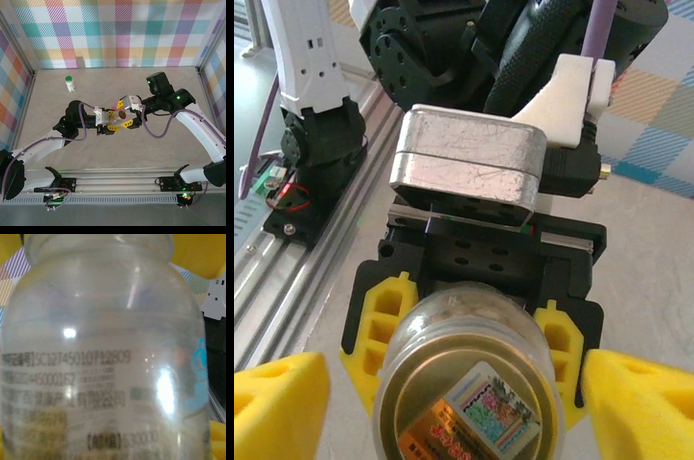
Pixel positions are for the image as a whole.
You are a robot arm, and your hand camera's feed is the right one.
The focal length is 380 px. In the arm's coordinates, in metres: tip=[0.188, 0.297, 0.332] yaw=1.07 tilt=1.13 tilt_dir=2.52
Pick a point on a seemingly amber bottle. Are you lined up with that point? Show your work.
Seemingly amber bottle: pixel (473, 382)
Going straight down, the gripper lands at: (454, 373)
Offset right in the picture ≈ 0.000 m
Offset up in the picture ≈ -0.006 m
Picture right, in the arm's axes = (cos(yaw), sin(yaw)) = (cos(1.07), sin(1.07)) = (0.480, 0.877)
Picture up, in the arm's axes = (-sin(yaw), cos(yaw)) = (-0.877, 0.480)
Move = offset right · picture right + offset up · picture up = 0.000 · (0.480, 0.877) + (-0.006) · (-0.877, 0.480) = (0.005, -0.003) m
New position = tip + move = (0.188, 0.297) + (0.005, -0.003) = (0.193, 0.294) m
Length of the move = √(0.005² + (-0.003)²) = 0.006 m
Lined up (within 0.02 m)? 0.006 < 0.02, so yes
